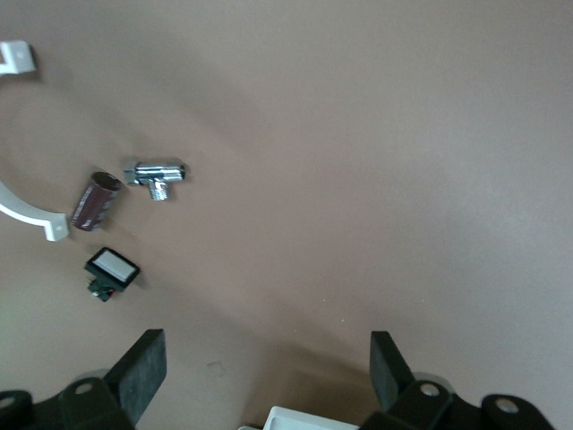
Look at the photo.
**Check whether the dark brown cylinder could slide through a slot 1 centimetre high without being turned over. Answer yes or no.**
no

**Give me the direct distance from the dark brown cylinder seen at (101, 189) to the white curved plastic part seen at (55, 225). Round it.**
8 centimetres

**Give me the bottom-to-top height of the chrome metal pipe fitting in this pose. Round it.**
I'd say 2 centimetres.

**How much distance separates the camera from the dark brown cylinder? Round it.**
It's 35 centimetres away.

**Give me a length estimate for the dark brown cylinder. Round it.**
My estimate is 7 centimetres.

